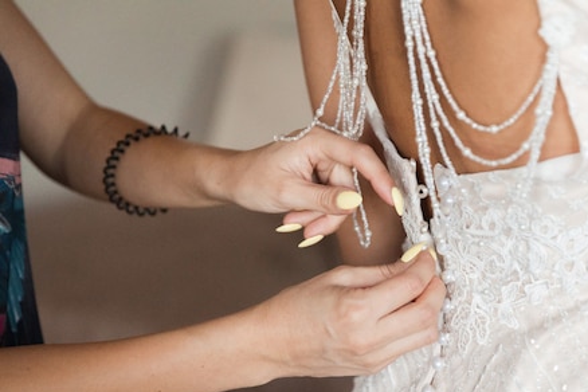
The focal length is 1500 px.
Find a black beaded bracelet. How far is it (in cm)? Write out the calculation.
Position in the image: (116, 161)
Endpoints: (117, 207), (147, 126)
Size in the image = sqrt((147 - 117)^2 + (207 - 126)^2) = 86 px
Real size ≈ 5.8 cm
Depth = focal length * real size / size in the image = 1500 * 5.8 / 86 = 101.2 cm
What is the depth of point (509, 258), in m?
0.797
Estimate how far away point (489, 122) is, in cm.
76.8
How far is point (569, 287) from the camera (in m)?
0.782
